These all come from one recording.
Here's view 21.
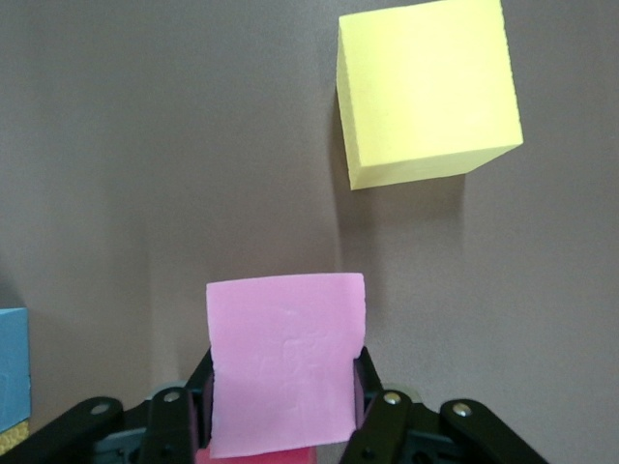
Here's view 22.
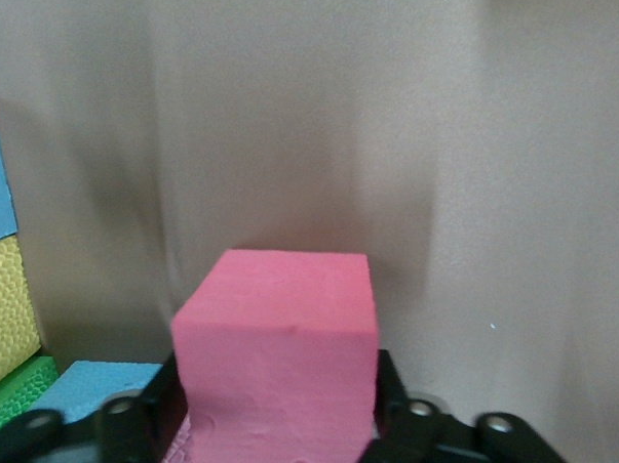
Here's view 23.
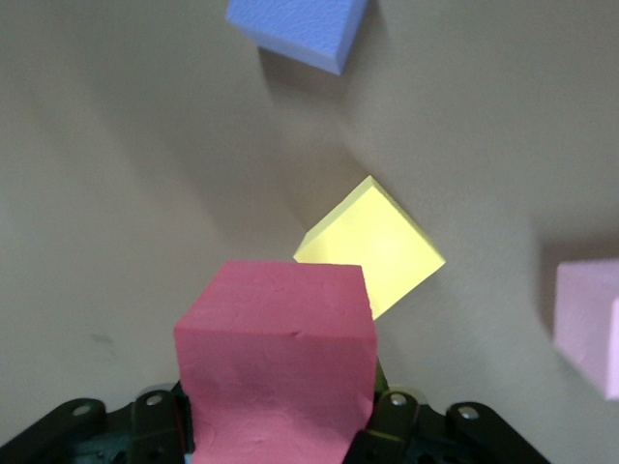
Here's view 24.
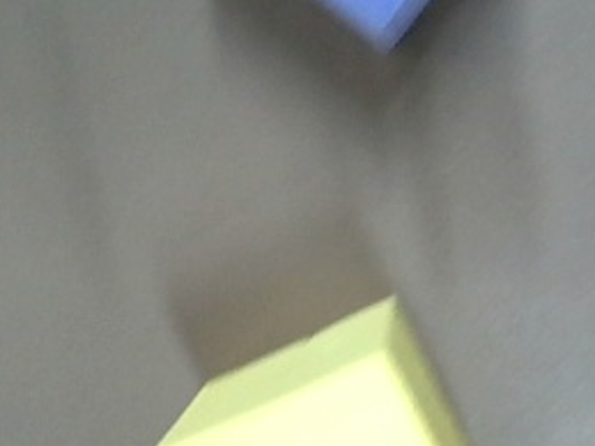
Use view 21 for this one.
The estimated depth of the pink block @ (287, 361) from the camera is 5.5 inches.
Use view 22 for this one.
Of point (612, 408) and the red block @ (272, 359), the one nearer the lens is the red block @ (272, 359).
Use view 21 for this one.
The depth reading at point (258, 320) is 5.5 inches.
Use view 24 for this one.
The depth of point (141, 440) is 10.6 inches.
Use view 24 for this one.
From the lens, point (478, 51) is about 9.6 inches away.
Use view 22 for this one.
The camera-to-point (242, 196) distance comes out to 6.4 inches.
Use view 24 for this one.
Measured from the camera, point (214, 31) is 9.9 inches away.
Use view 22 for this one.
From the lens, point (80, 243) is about 6.9 inches away.
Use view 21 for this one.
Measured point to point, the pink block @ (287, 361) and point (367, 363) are 1.2 inches apart.
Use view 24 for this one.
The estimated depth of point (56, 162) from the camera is 10.3 inches.
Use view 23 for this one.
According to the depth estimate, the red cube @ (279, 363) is 4.4 inches from the camera.
